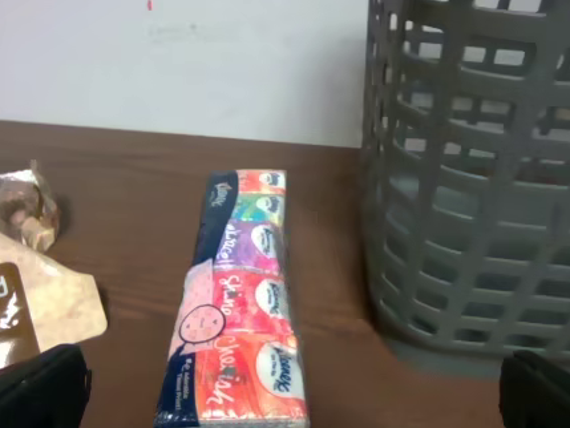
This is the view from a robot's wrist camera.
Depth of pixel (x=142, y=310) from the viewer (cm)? 33.5cm or so.
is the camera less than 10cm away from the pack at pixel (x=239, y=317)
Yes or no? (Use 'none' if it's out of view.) No.
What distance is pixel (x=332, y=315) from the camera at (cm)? Pixel (x=332, y=315) sits about 34.1cm away.
